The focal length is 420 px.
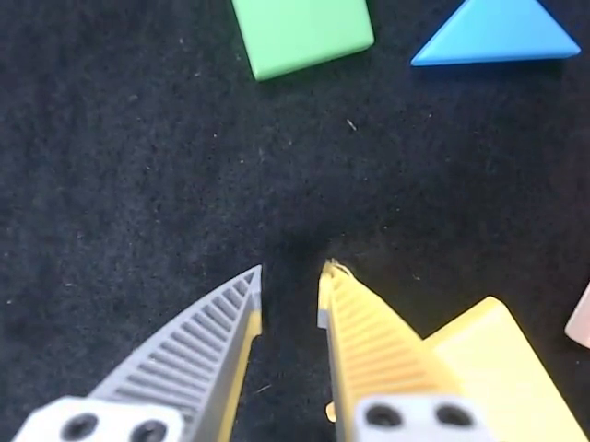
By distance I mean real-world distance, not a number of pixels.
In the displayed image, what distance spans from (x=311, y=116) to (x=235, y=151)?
0.028 metres

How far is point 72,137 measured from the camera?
0.471 ft

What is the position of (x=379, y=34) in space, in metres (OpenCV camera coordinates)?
(0.028, -0.060, 0.136)

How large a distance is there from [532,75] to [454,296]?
0.077 metres

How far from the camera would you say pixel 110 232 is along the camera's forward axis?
147 mm

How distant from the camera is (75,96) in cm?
14.2

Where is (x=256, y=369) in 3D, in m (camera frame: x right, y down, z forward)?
(-0.013, 0.054, 0.151)

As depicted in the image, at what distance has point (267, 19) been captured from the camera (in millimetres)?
127

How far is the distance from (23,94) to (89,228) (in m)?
0.051

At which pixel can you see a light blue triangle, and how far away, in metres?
(498, 32), 0.125 metres

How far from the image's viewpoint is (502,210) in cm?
14.1

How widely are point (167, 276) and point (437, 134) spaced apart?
10.5 cm

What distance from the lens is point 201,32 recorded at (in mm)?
138

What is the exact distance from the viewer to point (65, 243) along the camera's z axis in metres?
0.148

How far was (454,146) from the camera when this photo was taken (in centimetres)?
13.9
